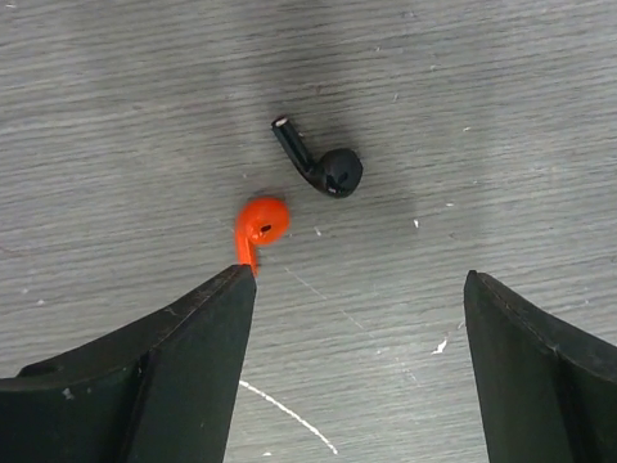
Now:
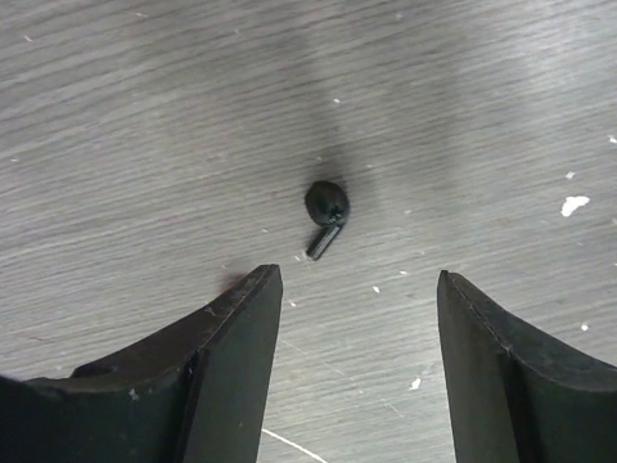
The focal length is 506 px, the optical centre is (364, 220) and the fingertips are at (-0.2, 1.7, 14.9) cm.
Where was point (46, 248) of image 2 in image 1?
[33, 130]
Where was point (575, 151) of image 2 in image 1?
out of view
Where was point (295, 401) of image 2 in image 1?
[300, 358]
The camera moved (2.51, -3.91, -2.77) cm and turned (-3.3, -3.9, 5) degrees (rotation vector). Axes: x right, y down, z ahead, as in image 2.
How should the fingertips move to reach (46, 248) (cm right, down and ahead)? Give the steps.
Match in image 1: (33, 130)
Lens distortion: small
Without the rotation = (33, 130) rotated by (3.3, 3.9, -5) degrees = (70, 131)
Parallax in y = 131 - 248 = -117 px
Pixels from centre = 131 - 220 = -89 px
Depth = (focal length * move down - pixels from centre * move ahead) / parallax = (506 * (-3.91) - (-89) * (-2.77)) / (-117) = (-1978.46 - 246.53) / (-117) = -2224.99 / (-117) = 19.0 cm
Right of the camera = (x - centre x) * depth / focal length = (46 - 364) * 19.0 / 506 = -11.9 cm
Down from the camera = (y - centre y) * depth / focal length = (248 - 220) * 19.0 / 506 = 1.1 cm
Offset = (right, down, depth) - fingertips = (-11.9, 1.1, 19.0) - (-0.2, 1.7, 14.9) = (-11.7, -0.6, 4.1) cm
Between the fingers? no
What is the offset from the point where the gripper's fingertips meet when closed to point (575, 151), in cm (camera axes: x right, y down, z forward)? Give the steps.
Match in image 1: out of view, so can't triangulate
Estimated depth: about 17.9 cm
Right of the camera = (x - centre x) * depth / focal length = (575 - 364) * 17.9 / 506 = 7.5 cm
Down from the camera = (y - centre y) * depth / focal length = (151 - 220) * 17.9 / 506 = -2.4 cm
Offset = (right, down, depth) - fingertips = (7.5, -2.4, 17.9) - (-0.2, 1.7, 14.9) = (7.7, -4.1, 3.0) cm
Between the fingers? no
